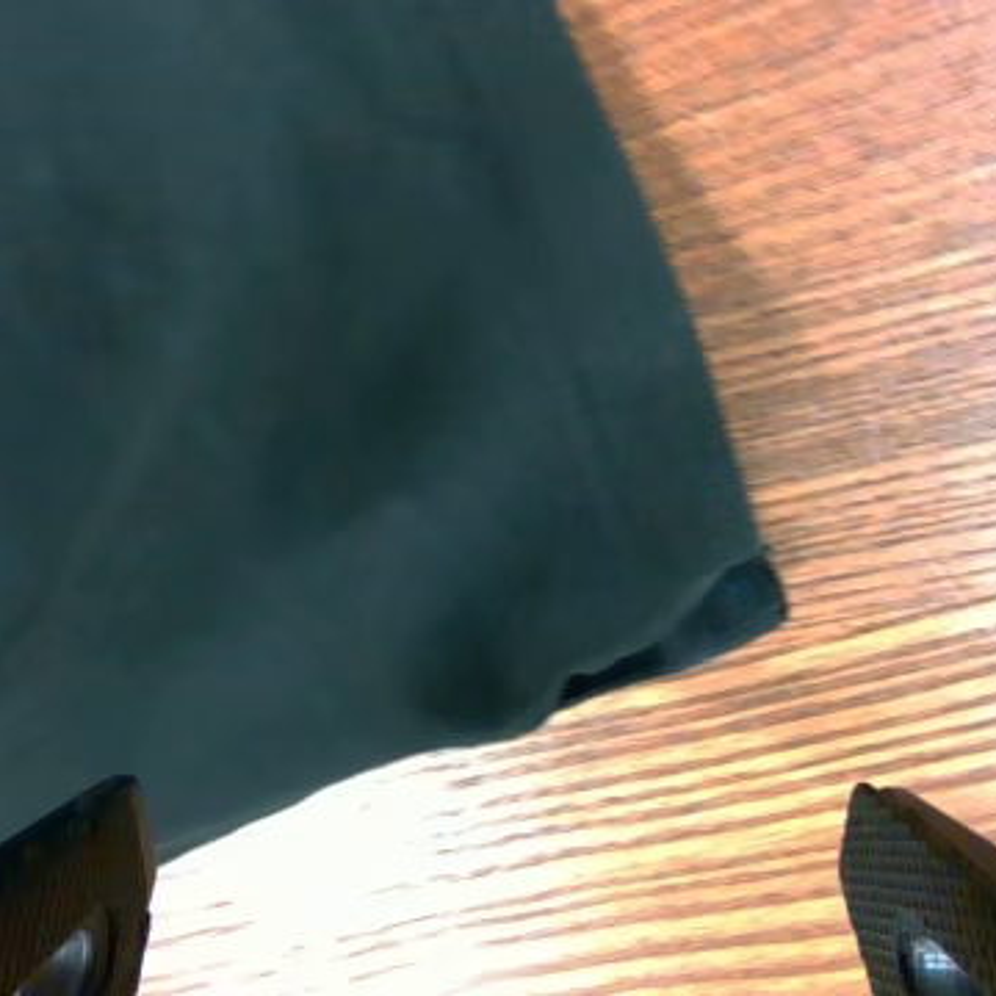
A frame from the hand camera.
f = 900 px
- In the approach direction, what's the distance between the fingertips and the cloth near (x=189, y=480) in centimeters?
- 4.8 cm.
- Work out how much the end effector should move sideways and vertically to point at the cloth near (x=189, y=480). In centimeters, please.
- 4.8 cm left, 1.9 cm up.
